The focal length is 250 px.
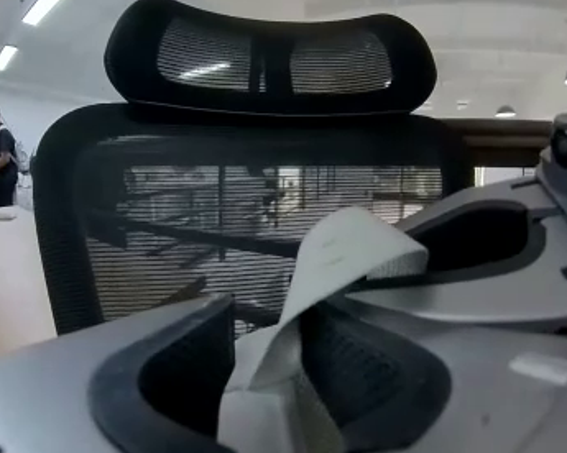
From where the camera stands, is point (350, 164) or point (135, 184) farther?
point (350, 164)

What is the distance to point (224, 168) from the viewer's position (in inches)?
9.24

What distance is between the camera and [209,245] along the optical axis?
0.236 m

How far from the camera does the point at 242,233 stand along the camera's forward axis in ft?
0.802

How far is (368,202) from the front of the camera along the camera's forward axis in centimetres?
28.0

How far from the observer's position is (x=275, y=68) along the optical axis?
0.246m

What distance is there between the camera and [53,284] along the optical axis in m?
0.178

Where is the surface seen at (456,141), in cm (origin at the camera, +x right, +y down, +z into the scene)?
(24.3, -10.7, 29.9)

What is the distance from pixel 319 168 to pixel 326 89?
9.4 cm

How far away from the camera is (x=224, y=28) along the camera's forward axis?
8.99 inches

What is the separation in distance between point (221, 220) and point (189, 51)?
181 millimetres

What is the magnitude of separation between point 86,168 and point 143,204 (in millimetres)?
64

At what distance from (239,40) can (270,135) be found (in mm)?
126

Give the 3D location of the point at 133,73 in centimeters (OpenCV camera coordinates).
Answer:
(-13.9, -13.8, 17.6)

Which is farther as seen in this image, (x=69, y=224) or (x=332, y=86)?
(x=332, y=86)

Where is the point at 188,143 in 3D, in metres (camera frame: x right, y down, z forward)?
(-0.093, -0.079, 0.222)

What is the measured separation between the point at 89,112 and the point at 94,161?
53 millimetres

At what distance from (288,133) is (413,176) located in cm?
16.5

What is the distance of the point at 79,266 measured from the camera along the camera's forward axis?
187mm

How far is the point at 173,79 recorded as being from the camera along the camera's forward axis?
0.201 metres
